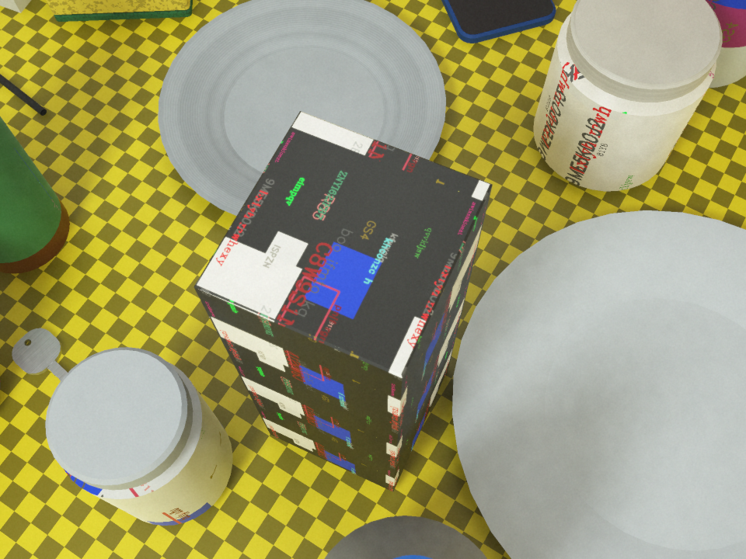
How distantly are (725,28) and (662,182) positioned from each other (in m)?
0.098

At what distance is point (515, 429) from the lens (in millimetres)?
437

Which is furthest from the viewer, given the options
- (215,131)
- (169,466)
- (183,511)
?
(215,131)

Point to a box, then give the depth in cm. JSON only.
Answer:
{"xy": [346, 293], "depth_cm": 26.1}

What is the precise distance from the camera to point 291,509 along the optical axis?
0.430 metres

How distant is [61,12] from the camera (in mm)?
561

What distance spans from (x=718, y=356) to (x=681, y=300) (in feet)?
0.126

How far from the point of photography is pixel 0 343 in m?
0.471

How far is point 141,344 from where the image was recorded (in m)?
0.470

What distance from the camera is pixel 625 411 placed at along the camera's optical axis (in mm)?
446

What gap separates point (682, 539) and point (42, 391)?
0.356 meters

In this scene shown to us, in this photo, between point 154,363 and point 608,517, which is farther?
point 608,517

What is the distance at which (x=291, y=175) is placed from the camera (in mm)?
280

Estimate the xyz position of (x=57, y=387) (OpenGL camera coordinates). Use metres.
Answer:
(-0.135, -0.047, -0.348)

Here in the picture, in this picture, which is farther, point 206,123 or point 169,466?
point 206,123

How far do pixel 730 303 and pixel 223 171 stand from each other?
0.313 meters

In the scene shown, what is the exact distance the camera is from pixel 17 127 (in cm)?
53.3

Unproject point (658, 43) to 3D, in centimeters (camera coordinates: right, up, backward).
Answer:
(15.0, 12.5, -42.6)
